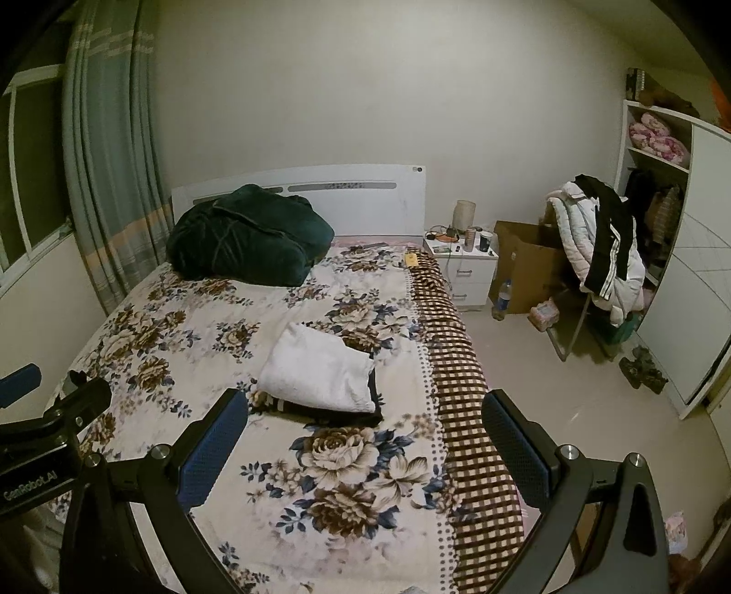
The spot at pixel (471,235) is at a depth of 1.613 meters.
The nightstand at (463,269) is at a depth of 1.703 meters.
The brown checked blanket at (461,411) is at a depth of 0.719 meters.
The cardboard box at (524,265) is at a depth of 1.615 meters.
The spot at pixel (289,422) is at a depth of 0.700 meters.
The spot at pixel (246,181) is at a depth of 1.606 meters.
